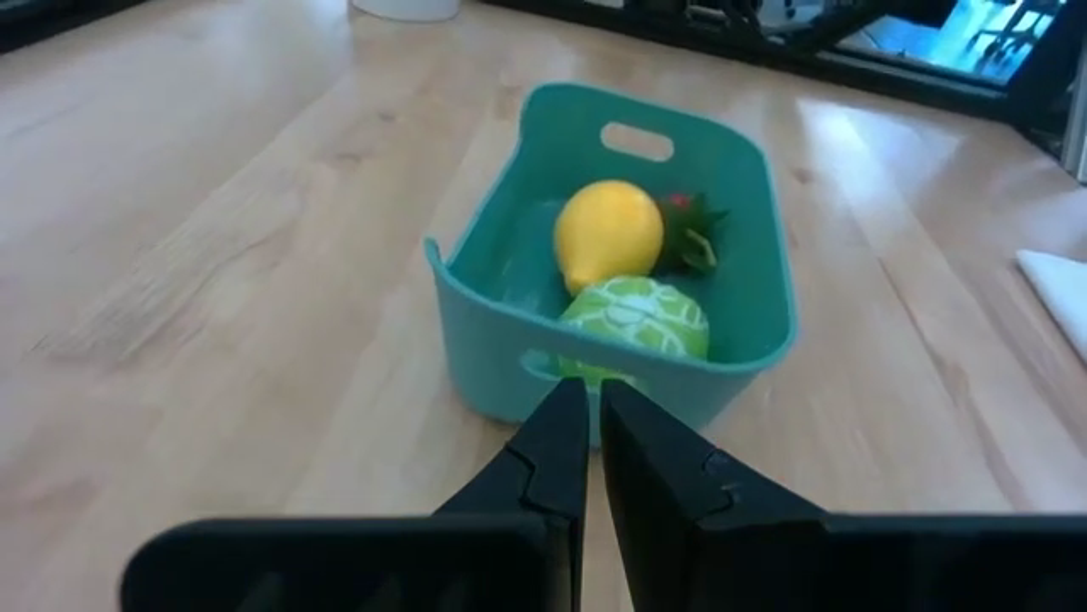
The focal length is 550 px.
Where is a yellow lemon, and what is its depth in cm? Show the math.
Pixel: (608, 226)
Edge pixels: (555, 247), (661, 216)
Size in the image = sqrt((661 - 555)^2 + (247 - 216)^2) = 110 px
Actual size ≈ 4.3 cm
Depth = focal length * actual size / size in the image = 550 * 4.3 / 110 = 21.5 cm
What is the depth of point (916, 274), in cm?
29.3
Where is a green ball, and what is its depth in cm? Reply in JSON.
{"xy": [629, 308], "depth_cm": 16.9}
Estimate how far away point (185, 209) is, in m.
0.230
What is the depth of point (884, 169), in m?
0.389
